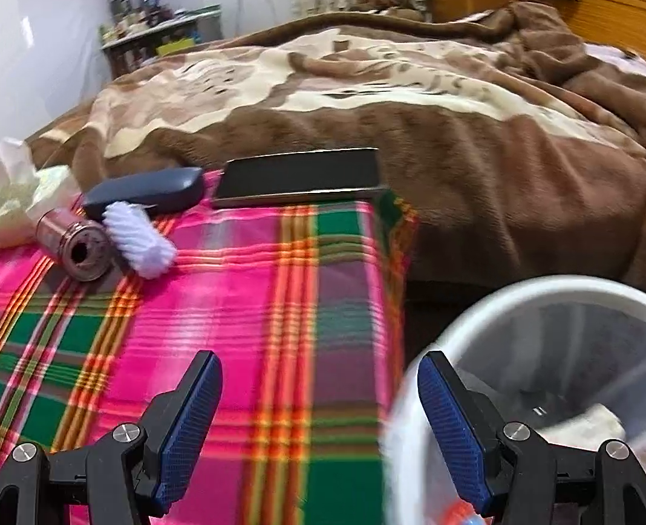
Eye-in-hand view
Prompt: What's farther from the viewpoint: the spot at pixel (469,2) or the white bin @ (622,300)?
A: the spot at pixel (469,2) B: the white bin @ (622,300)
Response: A

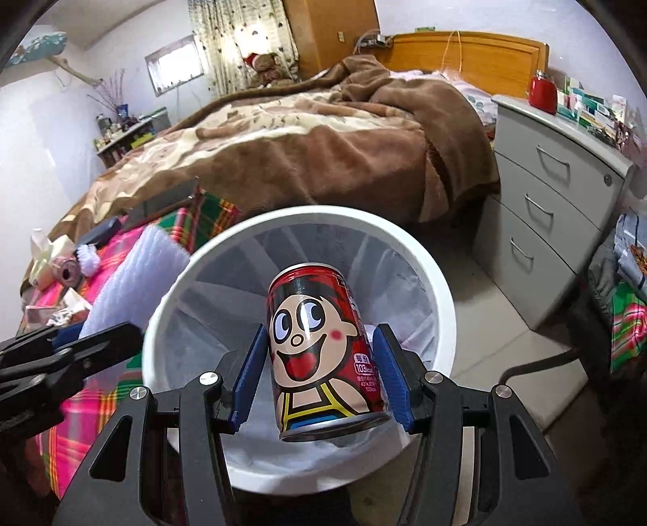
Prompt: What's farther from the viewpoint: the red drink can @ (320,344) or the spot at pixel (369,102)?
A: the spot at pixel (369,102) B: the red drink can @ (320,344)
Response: A

